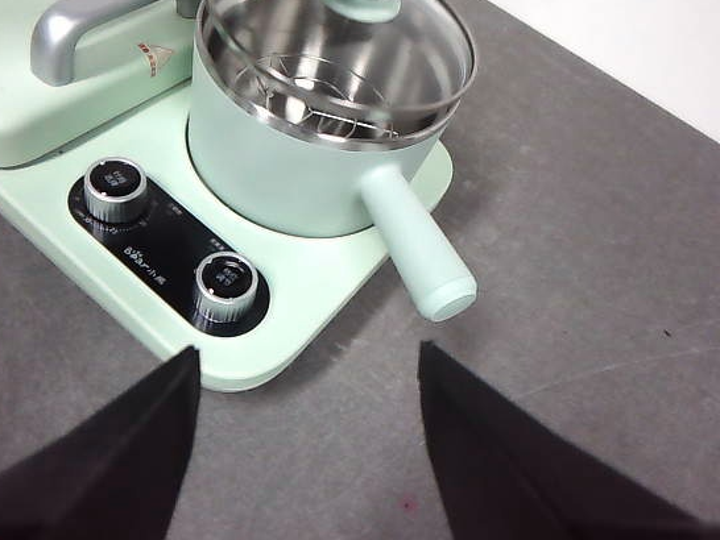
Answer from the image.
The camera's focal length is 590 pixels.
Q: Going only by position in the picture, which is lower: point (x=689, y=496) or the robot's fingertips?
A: point (x=689, y=496)
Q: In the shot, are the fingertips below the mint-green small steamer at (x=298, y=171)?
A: yes
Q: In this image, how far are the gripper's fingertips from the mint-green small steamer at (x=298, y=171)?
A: 8.0 inches
